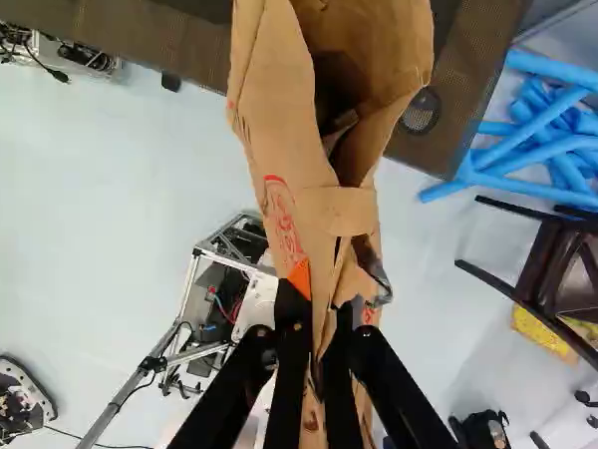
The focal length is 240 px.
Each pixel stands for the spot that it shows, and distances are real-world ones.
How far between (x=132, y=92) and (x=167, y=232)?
2.191ft

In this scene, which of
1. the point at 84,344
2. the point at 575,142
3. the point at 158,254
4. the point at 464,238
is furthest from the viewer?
the point at 84,344

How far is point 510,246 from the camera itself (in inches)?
46.88

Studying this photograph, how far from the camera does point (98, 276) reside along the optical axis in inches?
53.90

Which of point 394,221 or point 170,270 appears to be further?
point 170,270

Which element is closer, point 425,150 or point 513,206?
point 425,150

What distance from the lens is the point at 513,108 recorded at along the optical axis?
0.931 meters

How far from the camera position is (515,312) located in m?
1.268

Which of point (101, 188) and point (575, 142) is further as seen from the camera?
point (101, 188)

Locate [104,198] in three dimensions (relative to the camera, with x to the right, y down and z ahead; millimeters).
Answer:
(-983, -132, 1254)

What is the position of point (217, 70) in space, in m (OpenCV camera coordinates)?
(-0.159, -0.305, 0.485)

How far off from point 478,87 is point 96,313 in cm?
200.2

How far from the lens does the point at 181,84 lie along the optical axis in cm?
110.0

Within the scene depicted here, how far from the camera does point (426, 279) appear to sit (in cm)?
126.5

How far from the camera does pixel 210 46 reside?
0.476 metres

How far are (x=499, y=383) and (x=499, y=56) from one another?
193.1cm

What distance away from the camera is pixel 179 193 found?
1225mm

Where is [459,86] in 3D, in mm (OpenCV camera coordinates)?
(330, -282, 468)

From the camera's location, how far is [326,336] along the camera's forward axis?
120 millimetres

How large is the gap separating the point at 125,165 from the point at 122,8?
0.905m

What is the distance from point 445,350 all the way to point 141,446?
7.292ft

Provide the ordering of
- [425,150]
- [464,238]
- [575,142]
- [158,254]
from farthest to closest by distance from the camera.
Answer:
[158,254]
[464,238]
[575,142]
[425,150]

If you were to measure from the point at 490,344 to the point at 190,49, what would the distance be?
6.443 ft
